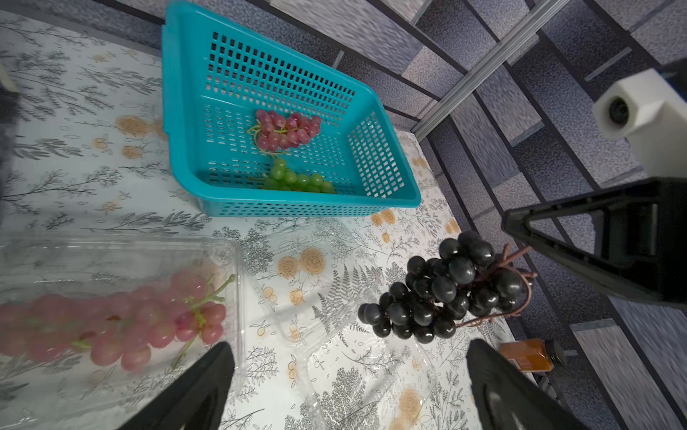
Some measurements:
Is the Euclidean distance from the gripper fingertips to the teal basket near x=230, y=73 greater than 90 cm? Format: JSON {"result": false}
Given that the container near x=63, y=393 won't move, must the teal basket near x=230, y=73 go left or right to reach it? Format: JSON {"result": "left"}
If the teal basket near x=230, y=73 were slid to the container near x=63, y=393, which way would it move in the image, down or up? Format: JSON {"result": "down"}
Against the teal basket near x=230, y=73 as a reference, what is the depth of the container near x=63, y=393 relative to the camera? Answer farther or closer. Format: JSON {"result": "closer"}
